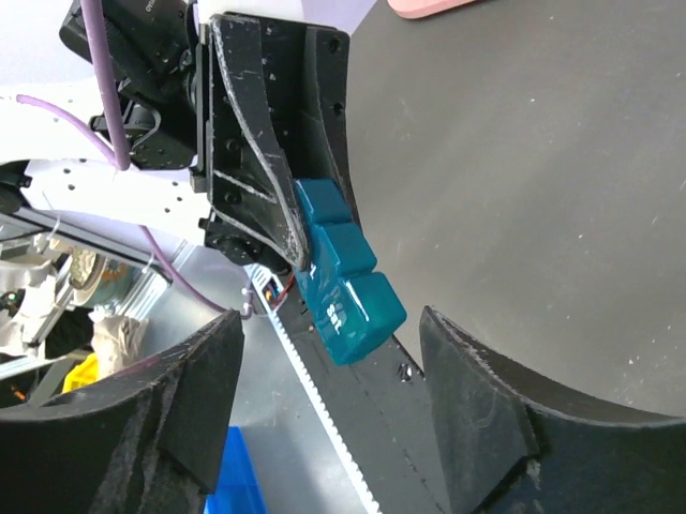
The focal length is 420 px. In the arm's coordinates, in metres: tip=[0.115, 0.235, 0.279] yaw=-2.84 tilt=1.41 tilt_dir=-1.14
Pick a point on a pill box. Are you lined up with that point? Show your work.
Pill box: at (346, 281)
Going straight down, the gripper lands at: (374, 335)
Error right in the image: about -0.007 m
Error up in the image: about 0.023 m
Image right, in the arm's axes = (cos(yaw), sin(yaw)) = (cos(-2.84), sin(-2.84)) = (-0.955, -0.297)
Image up, in the arm's axes = (-sin(yaw), cos(yaw)) = (0.297, -0.955)
Move = error right * image right + error up * image up = -0.007 * (-0.955, -0.297) + 0.023 * (0.297, -0.955) = (0.014, -0.020) m
Goal = tip + move = (0.115, 0.235) + (0.014, -0.020) = (0.129, 0.215) m
Distance to move = sqrt(0.014^2 + (-0.020)^2) = 0.024 m
Lined up (within 0.02 m)? 0.024 >= 0.02, so no
